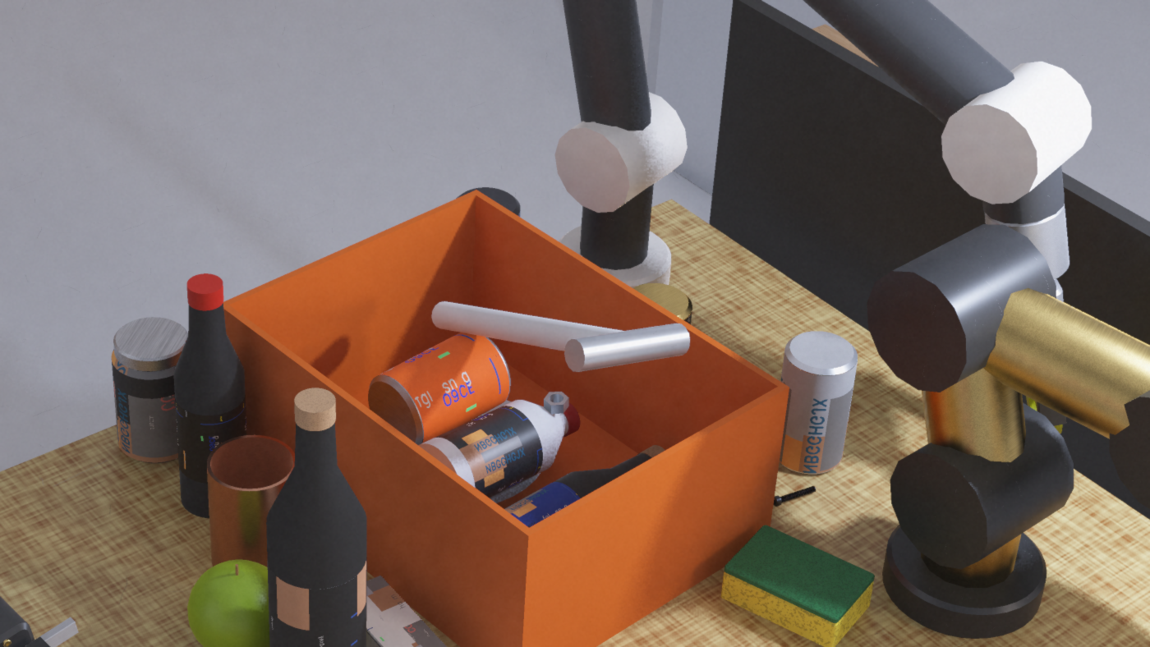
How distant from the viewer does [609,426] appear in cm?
213.8

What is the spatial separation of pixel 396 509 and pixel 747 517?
314 millimetres

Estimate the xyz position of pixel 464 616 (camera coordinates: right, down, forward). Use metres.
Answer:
(-0.091, 0.240, 1.879)

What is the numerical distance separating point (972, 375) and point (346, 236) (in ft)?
6.029

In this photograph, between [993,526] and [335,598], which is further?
[993,526]

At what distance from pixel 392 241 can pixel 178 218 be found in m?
1.531

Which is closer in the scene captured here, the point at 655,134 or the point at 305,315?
the point at 305,315

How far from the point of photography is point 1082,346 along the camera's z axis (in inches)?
71.36

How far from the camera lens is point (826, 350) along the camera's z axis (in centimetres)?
206.7

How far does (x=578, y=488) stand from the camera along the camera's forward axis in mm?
1981

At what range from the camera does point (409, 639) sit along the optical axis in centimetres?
185.0

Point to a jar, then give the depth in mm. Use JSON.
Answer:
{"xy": [147, 387], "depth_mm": 2018}

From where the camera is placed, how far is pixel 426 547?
1.882 meters

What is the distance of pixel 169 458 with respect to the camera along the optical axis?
6.786ft

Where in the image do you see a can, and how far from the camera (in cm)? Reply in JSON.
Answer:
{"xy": [441, 387], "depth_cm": 199.0}

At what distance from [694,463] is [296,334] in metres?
0.410

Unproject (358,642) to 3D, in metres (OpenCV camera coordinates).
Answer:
(-0.169, 0.249, 1.787)

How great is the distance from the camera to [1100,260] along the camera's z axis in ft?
6.984
